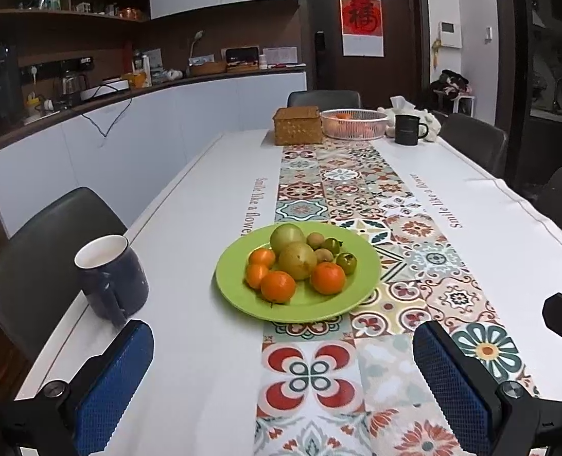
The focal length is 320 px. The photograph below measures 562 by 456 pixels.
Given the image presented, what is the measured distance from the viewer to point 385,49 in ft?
7.035

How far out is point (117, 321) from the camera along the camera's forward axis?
327 mm

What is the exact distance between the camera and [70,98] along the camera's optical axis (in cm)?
124.4

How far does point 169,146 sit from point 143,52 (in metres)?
0.966

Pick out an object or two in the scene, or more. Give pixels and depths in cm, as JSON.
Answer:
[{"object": "green plate", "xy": [313, 310], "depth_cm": 34.6}, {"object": "patterned runner", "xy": [328, 398], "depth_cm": 26.2}, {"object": "dark mug", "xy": [112, 277], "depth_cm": 33.7}]

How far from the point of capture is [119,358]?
8.3 cm

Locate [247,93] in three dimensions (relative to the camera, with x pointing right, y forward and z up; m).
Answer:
(-0.222, 1.947, 0.884)

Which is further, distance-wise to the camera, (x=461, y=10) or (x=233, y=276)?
(x=461, y=10)

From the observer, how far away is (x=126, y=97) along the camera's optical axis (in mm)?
1326

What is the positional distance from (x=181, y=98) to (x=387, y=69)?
1.603 m

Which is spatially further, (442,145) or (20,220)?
(442,145)

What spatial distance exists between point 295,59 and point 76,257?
2.142 m

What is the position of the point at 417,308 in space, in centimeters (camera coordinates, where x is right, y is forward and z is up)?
(16.5, 35.0, -9.7)

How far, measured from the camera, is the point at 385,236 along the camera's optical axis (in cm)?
49.9

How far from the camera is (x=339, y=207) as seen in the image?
603 mm

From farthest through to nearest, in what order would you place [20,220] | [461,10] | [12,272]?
[461,10], [20,220], [12,272]

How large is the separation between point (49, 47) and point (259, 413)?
73.23 inches

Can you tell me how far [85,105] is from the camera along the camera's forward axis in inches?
40.84
